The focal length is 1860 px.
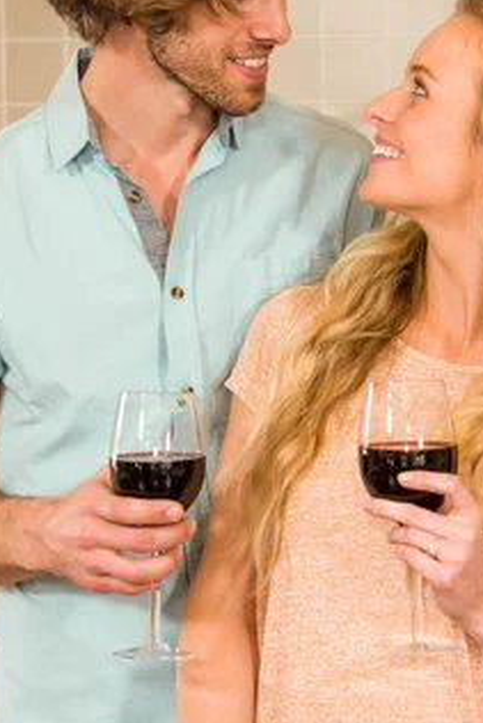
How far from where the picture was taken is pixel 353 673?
1936mm

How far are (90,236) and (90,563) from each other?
0.60 metres

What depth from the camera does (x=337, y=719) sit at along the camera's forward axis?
1.94 metres

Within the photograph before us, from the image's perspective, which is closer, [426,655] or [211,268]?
[426,655]

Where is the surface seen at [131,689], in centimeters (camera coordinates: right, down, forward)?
(-14, 41, 235)

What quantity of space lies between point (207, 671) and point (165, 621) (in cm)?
33

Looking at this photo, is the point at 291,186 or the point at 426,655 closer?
the point at 426,655

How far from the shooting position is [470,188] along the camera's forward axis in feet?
6.79

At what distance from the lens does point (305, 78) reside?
13.3 feet

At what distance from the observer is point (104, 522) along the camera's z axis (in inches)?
72.0

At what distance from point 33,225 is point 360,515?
634mm

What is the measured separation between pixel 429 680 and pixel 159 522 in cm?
35

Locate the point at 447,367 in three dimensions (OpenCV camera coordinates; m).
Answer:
(0.23, 0.01, 2.10)

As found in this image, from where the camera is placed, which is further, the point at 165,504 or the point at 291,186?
the point at 291,186

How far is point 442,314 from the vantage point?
84.5 inches

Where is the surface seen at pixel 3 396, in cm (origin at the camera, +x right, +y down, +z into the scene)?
(-31, 5, 242)

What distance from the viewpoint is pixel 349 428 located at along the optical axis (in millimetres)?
2057

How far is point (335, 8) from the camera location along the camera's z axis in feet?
13.3

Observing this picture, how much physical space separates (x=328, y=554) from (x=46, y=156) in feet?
2.30

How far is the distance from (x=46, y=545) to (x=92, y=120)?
65 cm

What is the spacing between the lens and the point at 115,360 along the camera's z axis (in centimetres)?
231
